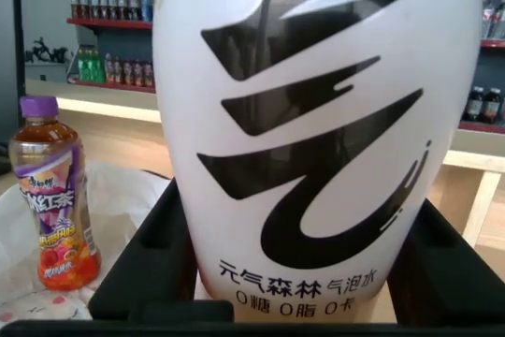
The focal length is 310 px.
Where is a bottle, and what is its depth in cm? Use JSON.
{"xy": [46, 145], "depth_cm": 29.6}
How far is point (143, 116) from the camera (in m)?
0.475
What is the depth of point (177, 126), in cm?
6.3
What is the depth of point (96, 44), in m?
2.025
